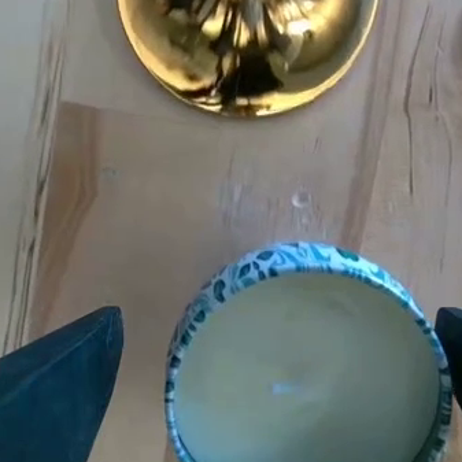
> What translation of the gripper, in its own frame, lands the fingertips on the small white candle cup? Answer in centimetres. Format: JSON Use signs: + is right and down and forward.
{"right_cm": 0.4, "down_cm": 0.9, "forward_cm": -1.5}
